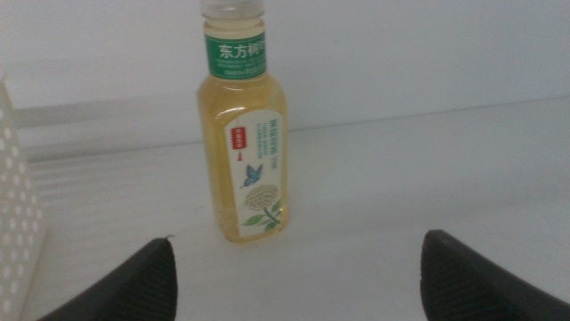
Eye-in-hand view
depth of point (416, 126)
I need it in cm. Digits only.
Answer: 50.8
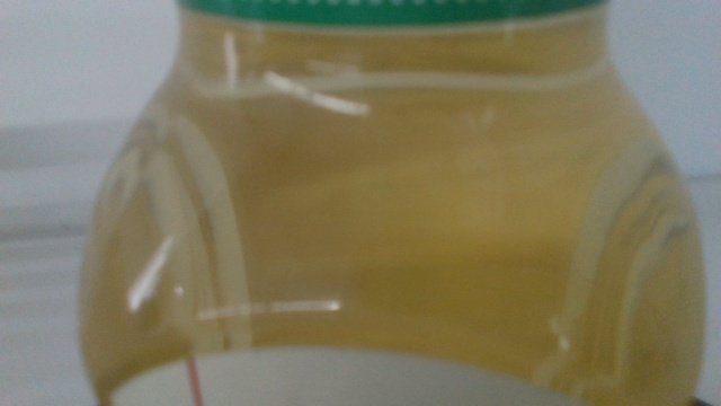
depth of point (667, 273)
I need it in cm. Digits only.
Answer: 25.5
